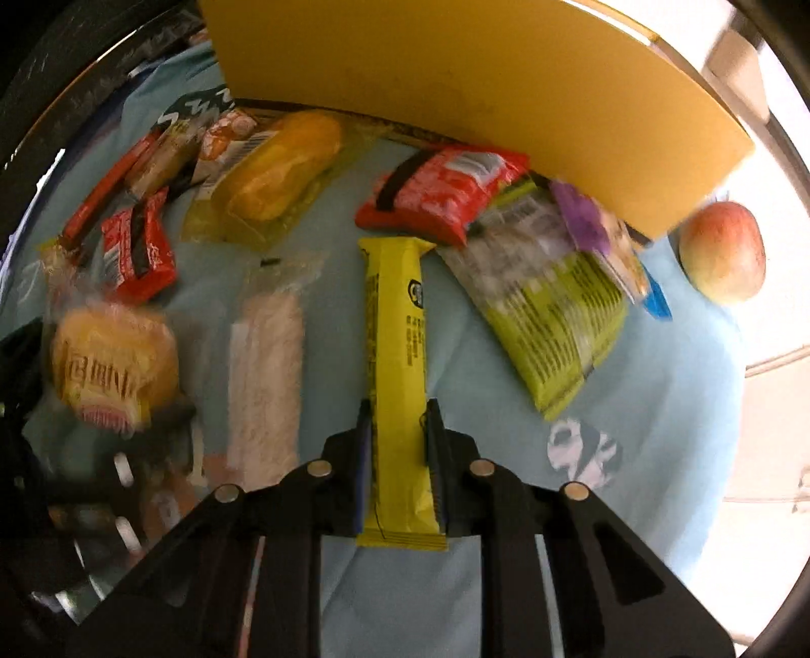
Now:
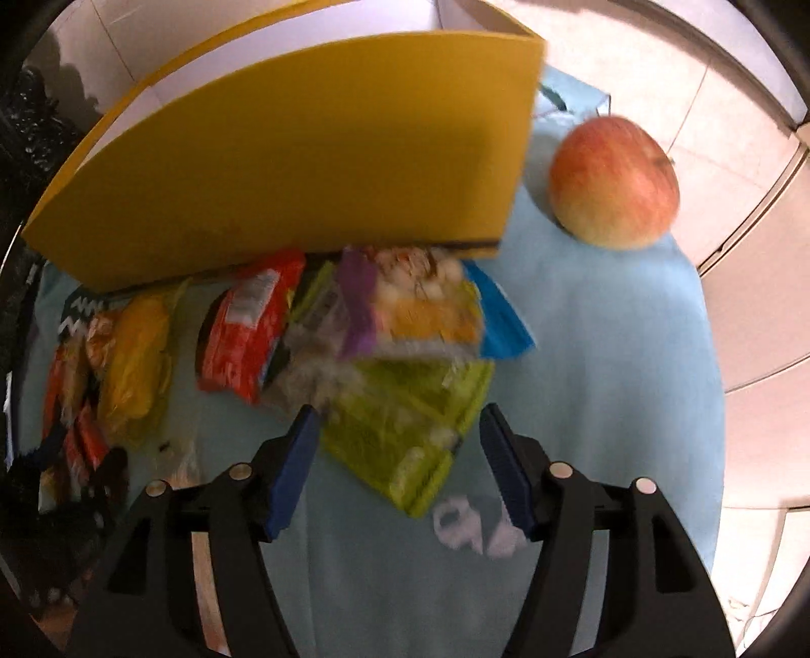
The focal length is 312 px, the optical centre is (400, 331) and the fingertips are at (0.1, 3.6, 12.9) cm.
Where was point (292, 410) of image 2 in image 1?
[479, 273]
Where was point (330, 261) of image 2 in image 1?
[534, 183]
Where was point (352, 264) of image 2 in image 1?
[568, 193]
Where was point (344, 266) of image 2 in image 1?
[559, 191]
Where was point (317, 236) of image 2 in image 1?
[543, 160]
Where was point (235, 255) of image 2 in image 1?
[459, 130]
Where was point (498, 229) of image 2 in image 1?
[658, 236]
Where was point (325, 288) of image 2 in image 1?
[524, 200]
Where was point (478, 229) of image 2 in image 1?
[644, 227]
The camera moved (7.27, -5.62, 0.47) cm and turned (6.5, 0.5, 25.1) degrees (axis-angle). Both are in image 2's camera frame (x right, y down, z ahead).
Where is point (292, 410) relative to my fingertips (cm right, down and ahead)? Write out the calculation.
In image 1: (479, 273)
Lens distortion: small
Corrected for the turn = (479, 273) rotated by (-6.5, -0.5, -25.1) degrees = (451, 281)
Disparity in x = 451 - 292 = 159 px
Pixels from centre = 451 - 400 = 51 px
Depth = (focal length * move right - pixels from centre * move ahead) / disparity = (312 * 7.27 - 51 * 0.47) / 159 = (2268.24 - 23.97) / 159 = 2244.27 / 159 = 14.1 cm
Right of the camera ≈ -5.3 cm
Down from the camera ≈ 3.8 cm
From the fingertips = (right, down, depth) - fingertips = (-5.3, 3.8, 14.1) - (0.1, 3.6, 12.9) = (-5.4, 0.2, 1.2) cm
If I closed now, would that point be between the fingertips? no
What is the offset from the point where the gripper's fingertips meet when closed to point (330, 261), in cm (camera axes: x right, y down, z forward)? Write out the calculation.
In image 1: (534, 183)
Lens distortion: too large to triangulate
Estimated depth ≈ 15.9 cm
Right of the camera ≈ -3.7 cm
Down from the camera ≈ -3.7 cm
From the fingertips = (right, down, depth) - fingertips = (-3.7, -3.7, 15.9) - (0.1, 3.6, 12.9) = (-3.8, -7.3, 3.0) cm
If I closed now, would that point be between the fingertips? no
